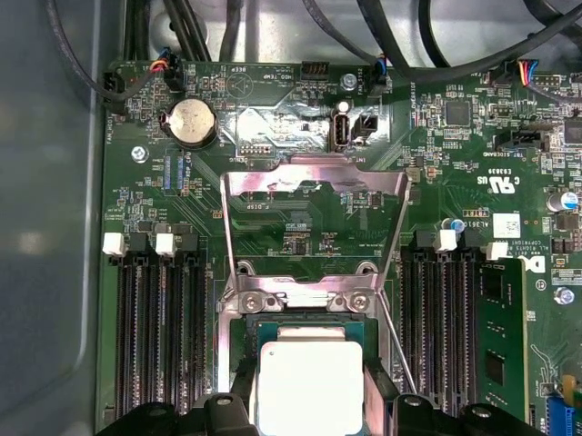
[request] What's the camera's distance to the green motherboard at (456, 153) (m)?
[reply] Roughly 0.168 meters.
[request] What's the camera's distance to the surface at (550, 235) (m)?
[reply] Roughly 0.168 meters.
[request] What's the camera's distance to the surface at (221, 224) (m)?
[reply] Roughly 0.162 meters.
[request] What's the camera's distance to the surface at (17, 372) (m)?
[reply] Roughly 0.111 meters.
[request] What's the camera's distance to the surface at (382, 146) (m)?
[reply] Roughly 0.167 meters.
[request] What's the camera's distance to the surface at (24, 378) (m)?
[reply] Roughly 0.114 meters.
